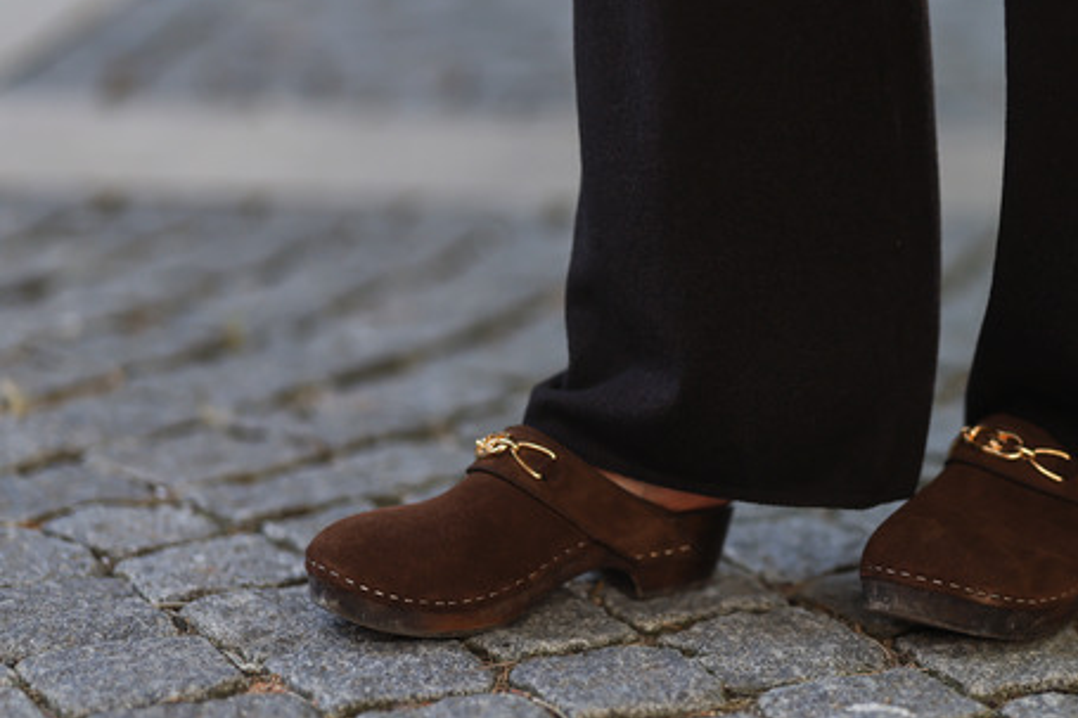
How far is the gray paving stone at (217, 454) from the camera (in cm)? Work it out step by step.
Opposite edges: (110, 470), (305, 439)
Physical span ≈ 12.7 cm
Apparent span = √((305 − 110)² + (470 − 439)²) = 197 px
Focal length ≈ 5470 px
Depth = focal length × physical span ÷ apparent span = 5470 × 12.7 ÷ 197 = 352.6 cm
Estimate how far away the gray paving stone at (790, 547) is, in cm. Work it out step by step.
Opposite edges: (726, 544), (862, 548)
Physical span ≈ 8.3 cm
Apparent span = √((862 − 726)² + (548 − 544)²) = 136 px
Depth = focal length × physical span ÷ apparent span = 5470 × 8.3 ÷ 136 = 333.8 cm
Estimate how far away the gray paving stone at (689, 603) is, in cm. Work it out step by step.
Opposite edges: (610, 613), (765, 584)
Physical span ≈ 9.2 cm
Apparent span = √((765 − 610)² + (613 − 584)²) = 158 px
Depth = focal length × physical span ÷ apparent span = 5470 × 9.2 ÷ 158 = 318.5 cm
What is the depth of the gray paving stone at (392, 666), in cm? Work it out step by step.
Opposite edges: (283, 681), (471, 653)
Physical span ≈ 10.6 cm
Apparent span = √((471 − 283)² + (681 − 653)²) = 190 px
Depth = focal length × physical span ÷ apparent span = 5470 × 10.6 ÷ 190 = 305.2 cm
